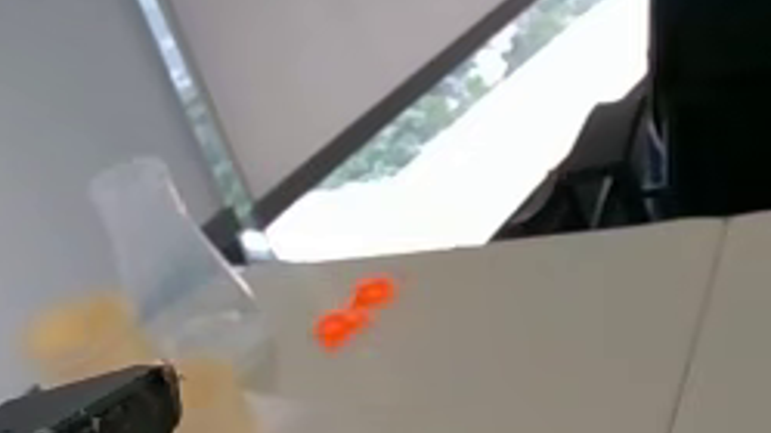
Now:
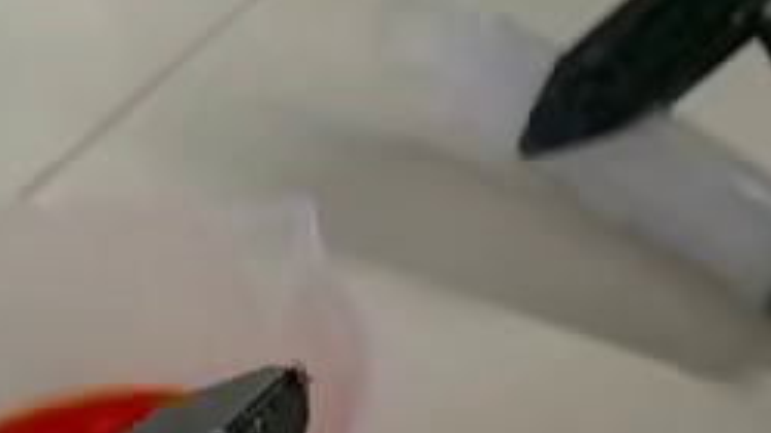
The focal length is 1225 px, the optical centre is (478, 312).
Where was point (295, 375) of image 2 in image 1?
on the gripper
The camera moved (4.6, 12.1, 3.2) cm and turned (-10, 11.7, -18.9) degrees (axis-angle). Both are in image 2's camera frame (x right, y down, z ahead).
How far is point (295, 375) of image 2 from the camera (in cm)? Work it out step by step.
In image 1: it moves with the camera, so can't triangulate
Depth by eye ≈ 10.3 cm
